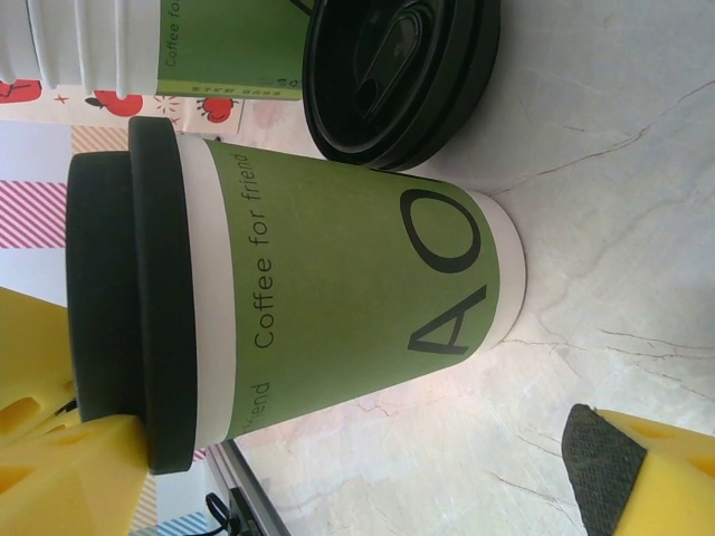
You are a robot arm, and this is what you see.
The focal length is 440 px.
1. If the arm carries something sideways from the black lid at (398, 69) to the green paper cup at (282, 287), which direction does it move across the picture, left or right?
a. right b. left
b.
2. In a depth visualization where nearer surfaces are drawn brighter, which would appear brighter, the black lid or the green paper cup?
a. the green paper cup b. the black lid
a.
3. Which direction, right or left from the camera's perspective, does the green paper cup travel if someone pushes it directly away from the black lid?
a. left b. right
a.
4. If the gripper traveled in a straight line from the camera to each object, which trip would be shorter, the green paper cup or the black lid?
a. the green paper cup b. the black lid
a.
